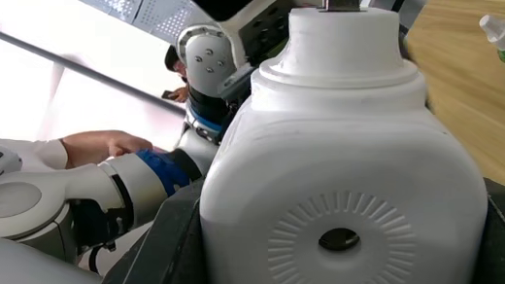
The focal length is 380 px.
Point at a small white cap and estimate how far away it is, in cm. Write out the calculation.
Position in the image: (503, 33)
Opposite edges: (492, 43), (504, 20)
Size in the image = sqrt((504 - 492)^2 + (43 - 20)^2) = 26 px
Physical size ≈ 2.6 cm
Depth = focal length * physical size / size in the image = 380 * 2.6 / 26 = 38.0 cm
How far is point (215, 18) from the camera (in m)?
0.164
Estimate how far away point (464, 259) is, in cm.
7.5
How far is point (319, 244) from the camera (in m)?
0.078
